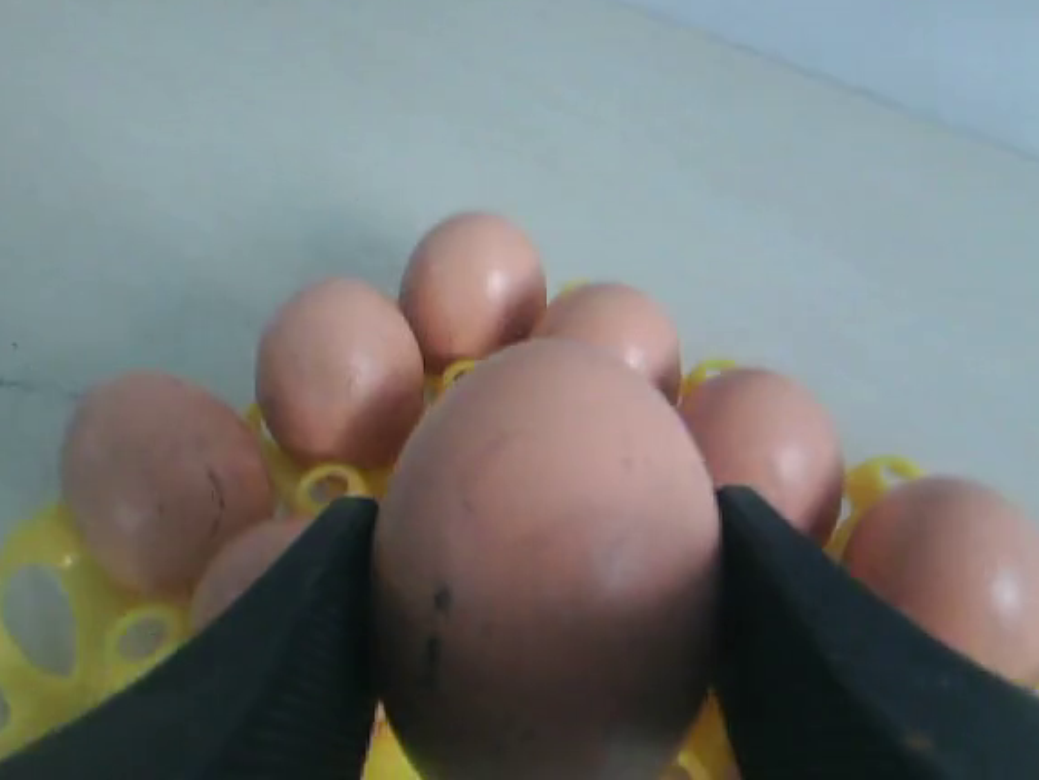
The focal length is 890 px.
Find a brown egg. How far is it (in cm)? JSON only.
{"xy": [545, 558], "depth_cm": 9.0}
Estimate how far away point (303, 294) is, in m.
0.222
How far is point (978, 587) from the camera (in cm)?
17.2
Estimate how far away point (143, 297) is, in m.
0.327
